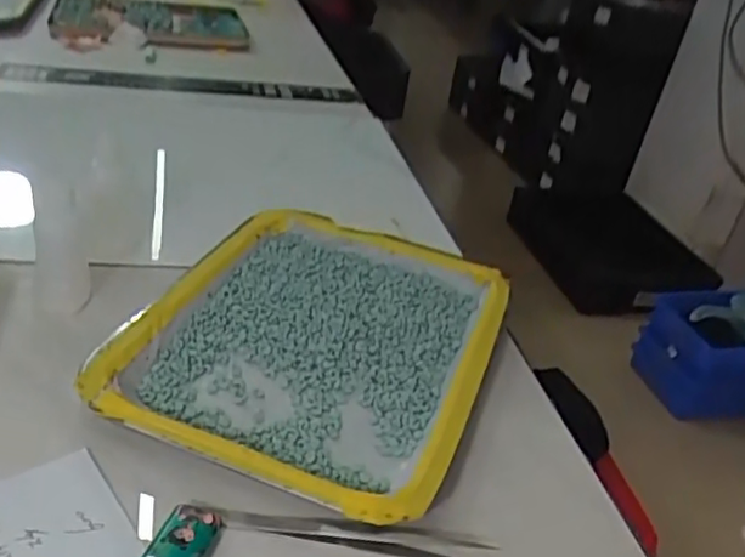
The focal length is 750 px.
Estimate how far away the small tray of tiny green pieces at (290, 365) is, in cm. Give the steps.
Endpoints: (91, 353), (438, 493)
Actual size: about 22.0 cm
Apparent size = sqrt((438 - 91)^2 + (493 - 353)^2) = 374 px
Depth = focal length * actual size / apparent size = 750 * 22.0 / 374 = 44.1 cm
